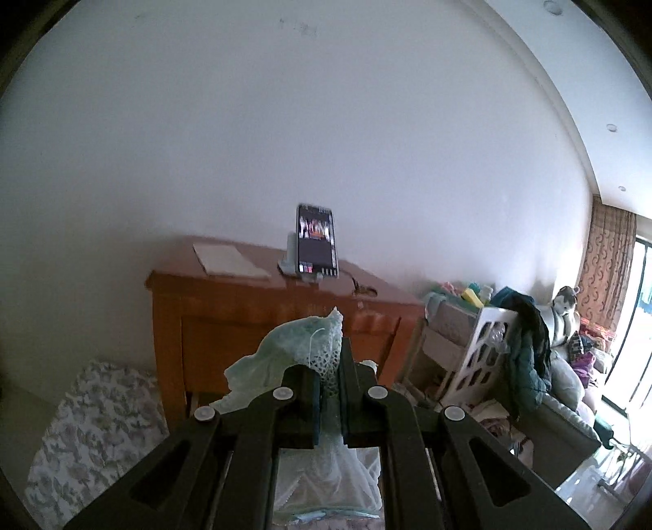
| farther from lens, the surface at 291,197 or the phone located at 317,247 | The surface at 291,197. |
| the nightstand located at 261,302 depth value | 14.2 inches. |
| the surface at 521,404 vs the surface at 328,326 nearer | The surface at 328,326. |
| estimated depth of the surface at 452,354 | 33.1 inches. |
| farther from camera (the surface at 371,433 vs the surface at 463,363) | The surface at 463,363. |
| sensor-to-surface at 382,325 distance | 17.8 inches. |
